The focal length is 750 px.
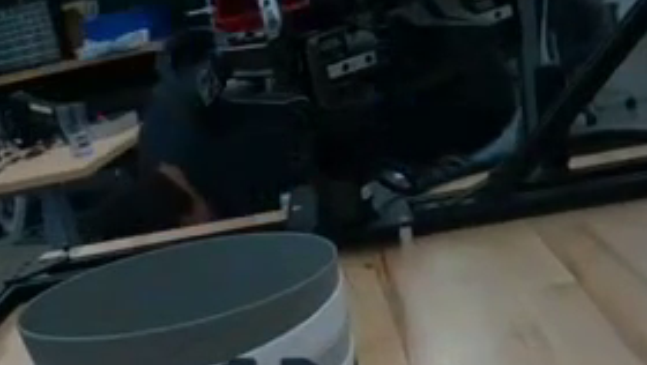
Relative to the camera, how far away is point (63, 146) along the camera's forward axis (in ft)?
7.85

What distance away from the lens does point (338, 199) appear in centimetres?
76.1

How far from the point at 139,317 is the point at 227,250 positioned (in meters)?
0.06

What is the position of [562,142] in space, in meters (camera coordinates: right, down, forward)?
(0.225, -0.036, 0.767)

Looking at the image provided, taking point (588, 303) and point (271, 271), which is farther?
point (588, 303)

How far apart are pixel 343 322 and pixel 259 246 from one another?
84mm

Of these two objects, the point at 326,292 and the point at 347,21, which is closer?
the point at 326,292

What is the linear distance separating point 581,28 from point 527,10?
143.1cm

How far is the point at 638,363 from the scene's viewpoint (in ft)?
1.54

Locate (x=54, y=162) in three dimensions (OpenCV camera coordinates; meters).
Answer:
(-0.810, -0.062, 2.183)

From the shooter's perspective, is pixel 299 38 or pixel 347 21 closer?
pixel 347 21

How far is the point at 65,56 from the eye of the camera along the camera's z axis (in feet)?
12.94

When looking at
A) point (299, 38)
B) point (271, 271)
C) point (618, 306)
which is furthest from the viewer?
point (299, 38)

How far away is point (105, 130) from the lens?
2.47 metres

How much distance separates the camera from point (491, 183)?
774 millimetres

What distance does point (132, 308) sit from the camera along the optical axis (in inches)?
15.77

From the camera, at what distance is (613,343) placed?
499 millimetres

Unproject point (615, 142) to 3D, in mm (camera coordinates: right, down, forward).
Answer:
(341, -44, 957)

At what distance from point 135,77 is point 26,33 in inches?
26.72

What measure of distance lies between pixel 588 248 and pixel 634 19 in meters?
0.22

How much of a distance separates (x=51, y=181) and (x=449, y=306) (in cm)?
166.1

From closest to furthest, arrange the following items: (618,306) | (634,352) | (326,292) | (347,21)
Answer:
(326,292) → (634,352) → (618,306) → (347,21)

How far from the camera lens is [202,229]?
2.912 feet
